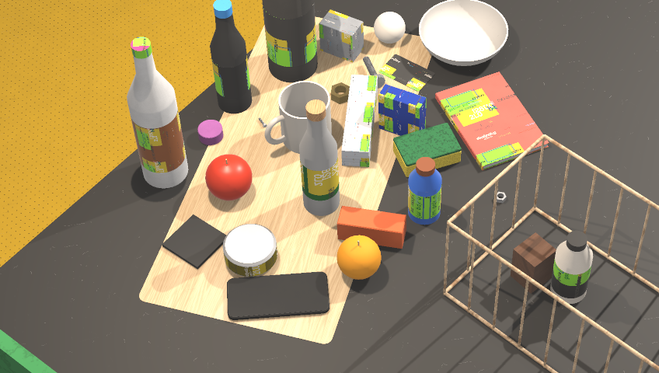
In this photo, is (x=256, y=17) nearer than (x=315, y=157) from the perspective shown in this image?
No

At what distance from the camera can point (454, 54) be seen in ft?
8.074

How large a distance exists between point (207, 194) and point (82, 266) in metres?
0.238

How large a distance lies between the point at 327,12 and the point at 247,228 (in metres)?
0.473

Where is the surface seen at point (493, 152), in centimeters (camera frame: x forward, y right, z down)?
(230.4, 27.4, -5.7)

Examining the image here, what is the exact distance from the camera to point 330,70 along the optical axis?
8.043ft

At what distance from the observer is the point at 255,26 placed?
3.525 m

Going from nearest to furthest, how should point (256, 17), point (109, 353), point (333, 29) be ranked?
point (109, 353)
point (333, 29)
point (256, 17)

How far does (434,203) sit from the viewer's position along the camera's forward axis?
7.183 feet

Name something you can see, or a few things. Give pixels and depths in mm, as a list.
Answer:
- bolt (373, 71): 2418 mm
- cylinder (210, 132): 2341 mm

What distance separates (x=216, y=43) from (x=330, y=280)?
44.4cm

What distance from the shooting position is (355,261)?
211.7 centimetres

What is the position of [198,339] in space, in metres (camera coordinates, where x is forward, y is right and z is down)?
(2.103, -0.200, 0.235)

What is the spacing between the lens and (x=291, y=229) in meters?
2.230

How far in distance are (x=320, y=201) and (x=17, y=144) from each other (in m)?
1.316

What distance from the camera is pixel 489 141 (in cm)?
231.9

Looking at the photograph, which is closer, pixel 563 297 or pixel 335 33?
pixel 563 297

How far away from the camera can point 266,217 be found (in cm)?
224.7
